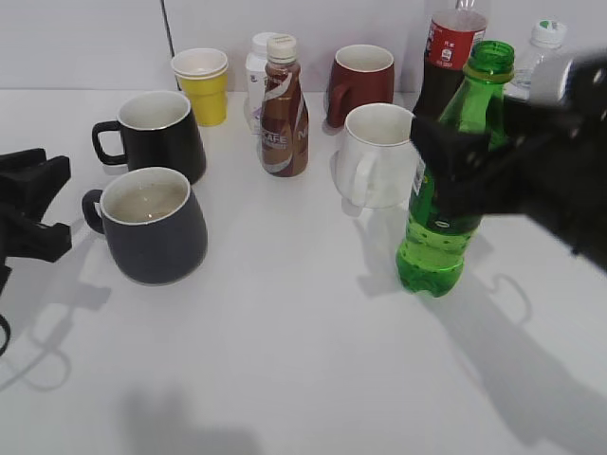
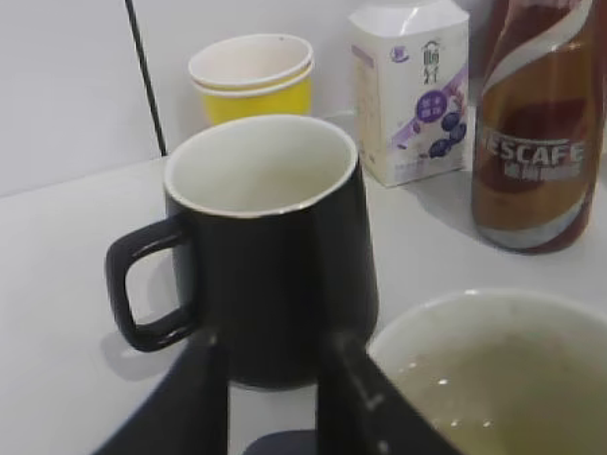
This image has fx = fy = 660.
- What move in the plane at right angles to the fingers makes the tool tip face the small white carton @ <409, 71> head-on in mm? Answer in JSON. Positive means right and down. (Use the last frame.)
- {"right_mm": 80, "down_mm": -12}
